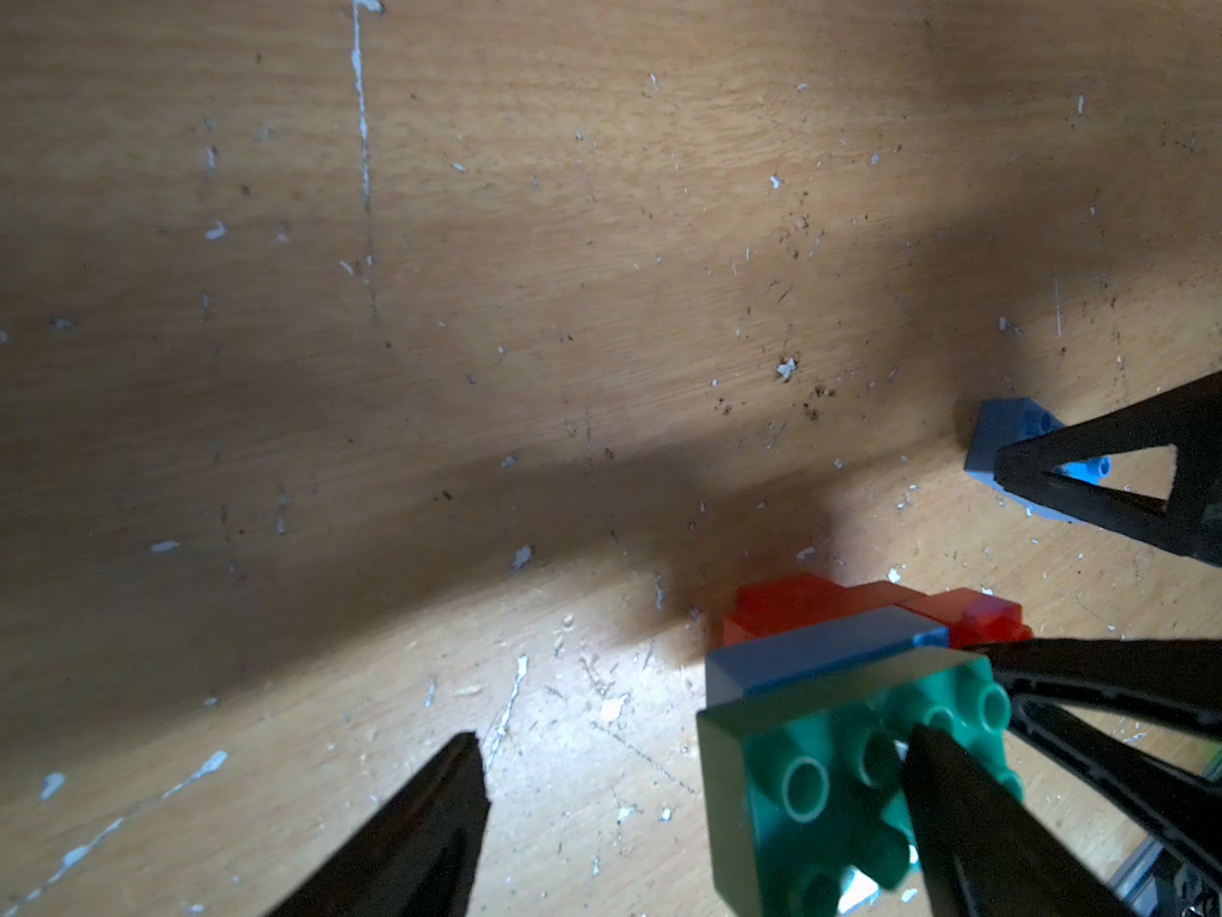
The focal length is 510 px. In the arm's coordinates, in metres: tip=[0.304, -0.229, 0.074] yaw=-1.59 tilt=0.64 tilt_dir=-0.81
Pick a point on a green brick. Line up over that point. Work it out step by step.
Green brick: at (800, 759)
Spot straight below the gripper: (685, 754)
Offset right in the picture ≈ 0.009 m
Offset up in the picture ≈ 0.007 m
Picture right, in the arm's axes = (cos(yaw), sin(yaw)) = (cos(-1.59), sin(-1.59)) = (-0.019, -1.000)
Picture up, in the arm's axes = (-sin(yaw), cos(yaw)) = (1.000, -0.019)
Move = offset right * picture right + offset up * picture up = 0.009 * (-0.019, -1.000) + 0.007 * (1.000, -0.019) = (0.007, -0.009) m
Target = tip + move = (0.304, -0.229) + (0.007, -0.009) = (0.311, -0.238) m
Length of the move = sqrt(0.007^2 + (-0.009)^2) = 0.011 m
Lined up to begin with (within 0.02 m)? 0.011 < 0.02, so yes
